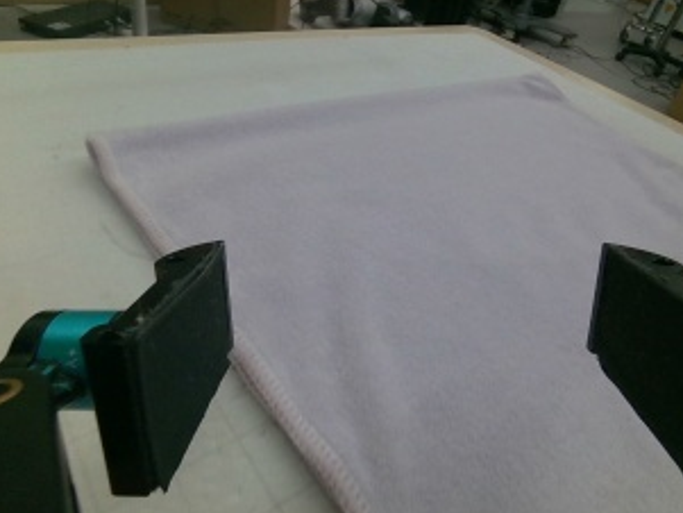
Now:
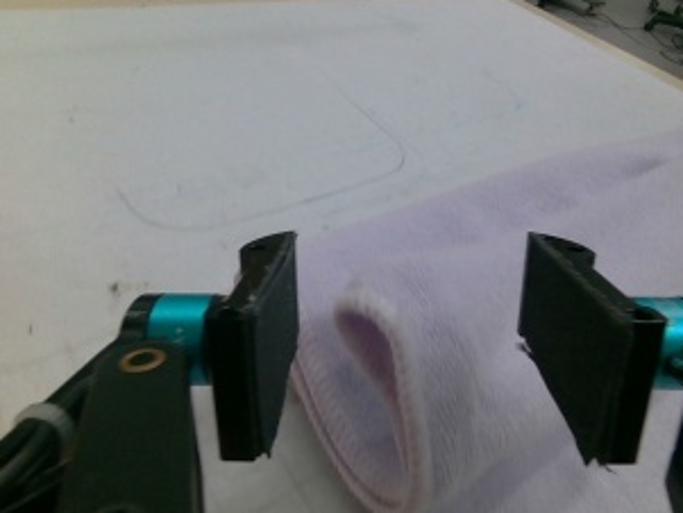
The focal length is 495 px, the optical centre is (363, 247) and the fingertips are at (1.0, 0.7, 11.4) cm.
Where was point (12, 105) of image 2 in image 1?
out of view
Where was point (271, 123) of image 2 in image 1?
[251, 155]
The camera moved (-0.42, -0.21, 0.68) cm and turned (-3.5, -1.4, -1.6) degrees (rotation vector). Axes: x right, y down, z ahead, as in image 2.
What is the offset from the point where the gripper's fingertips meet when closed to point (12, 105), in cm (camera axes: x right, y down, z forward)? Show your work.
Match in image 1: out of view, so can't triangulate
Depth by eye ≈ 23.2 cm
Right of the camera ≈ -16.7 cm
Down from the camera ≈ -6.7 cm
Offset = (right, down, depth) − fingertips = (-16.7, -6.7, 23.2) − (1.0, 0.7, 11.4) = (-17.7, -7.4, 11.8) cm
If I closed now, would that point be between the fingertips? no
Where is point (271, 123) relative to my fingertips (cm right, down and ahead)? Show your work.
Match in image 1: (251, 155)
Lens distortion: small
Corrected for the turn = (251, 155) rotated by (3.5, 1.4, 1.6) degrees = (265, 121)
Parallax in x = 265 − 271 = -6 px, too small to triangulate
Depth by eye ≈ 26.5 cm
Right of the camera = (x − centre x) × depth ÷ focal length = (271 − 363) × 26.5 ÷ 495 = -4.9 cm
Down from the camera = (y − centre y) × depth ÷ focal length = (123 − 247) × 26.5 ÷ 495 = -6.6 cm
Offset = (right, down, depth) − fingertips = (-4.9, -6.6, 26.5) − (1.0, 0.7, 11.4) = (-5.9, -7.3, 15.1) cm
If I closed now, would that point be between the fingertips? no
